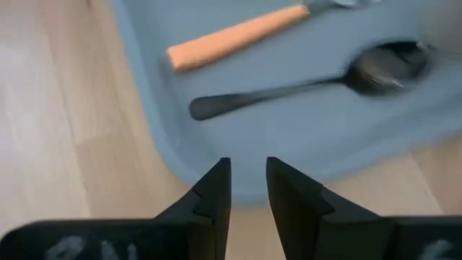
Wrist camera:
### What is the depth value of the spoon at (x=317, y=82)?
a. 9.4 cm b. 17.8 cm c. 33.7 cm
b

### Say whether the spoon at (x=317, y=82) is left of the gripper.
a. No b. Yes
a

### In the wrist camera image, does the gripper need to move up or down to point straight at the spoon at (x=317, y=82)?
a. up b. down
a

